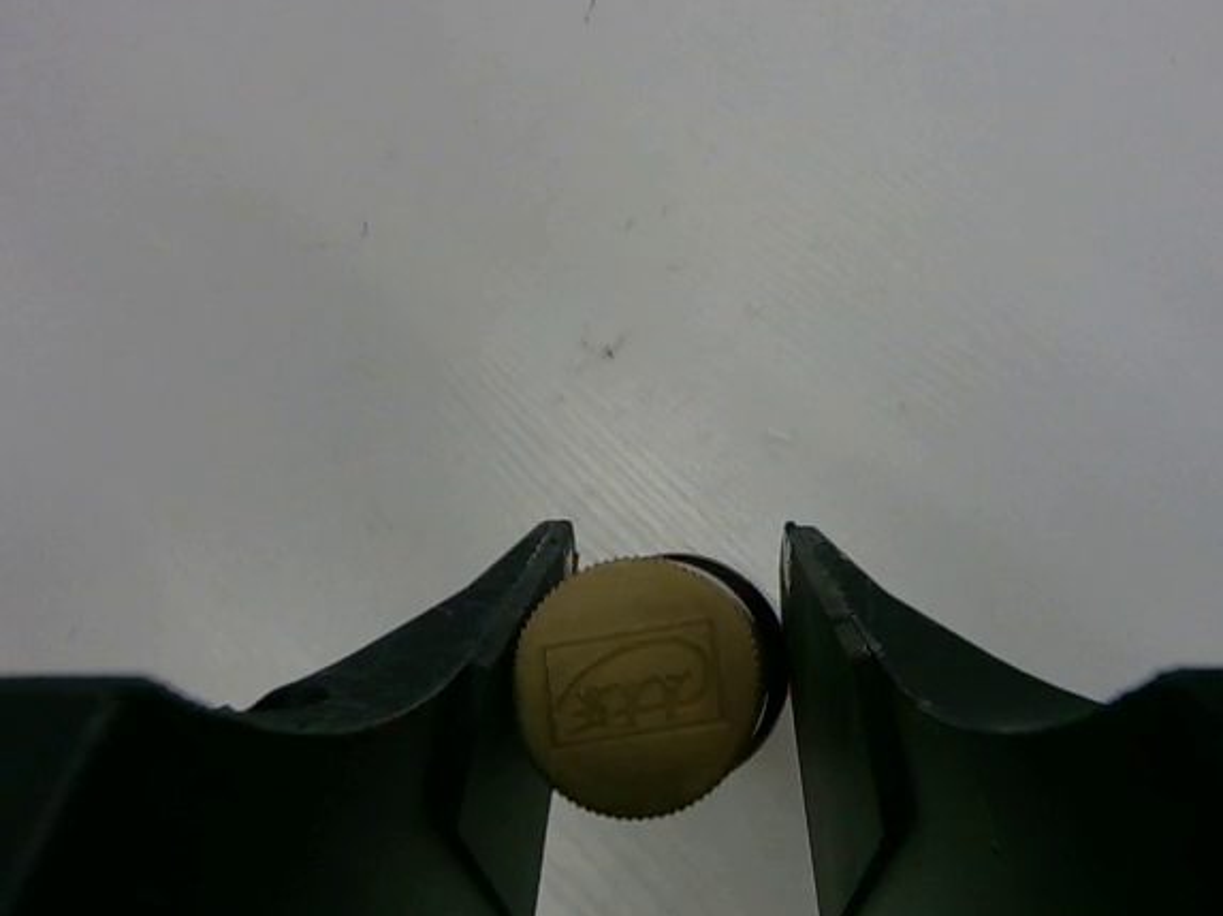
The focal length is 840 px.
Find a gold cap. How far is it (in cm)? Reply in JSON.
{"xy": [645, 690], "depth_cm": 8.4}
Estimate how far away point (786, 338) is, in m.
0.259
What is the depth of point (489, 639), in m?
0.091
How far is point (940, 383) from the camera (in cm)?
25.3
